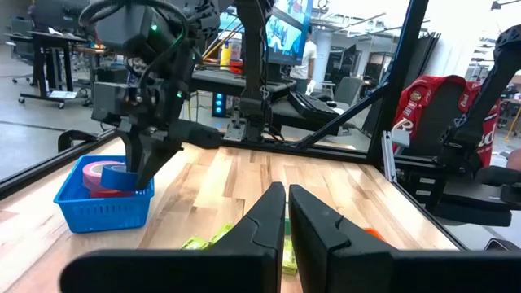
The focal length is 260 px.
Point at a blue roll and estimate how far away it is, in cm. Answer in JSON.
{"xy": [118, 179], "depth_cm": 35.1}
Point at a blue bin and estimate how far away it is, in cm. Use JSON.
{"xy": [93, 215], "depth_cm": 35.6}
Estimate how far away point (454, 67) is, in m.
4.397
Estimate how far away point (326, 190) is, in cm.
63.9
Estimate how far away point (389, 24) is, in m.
4.264
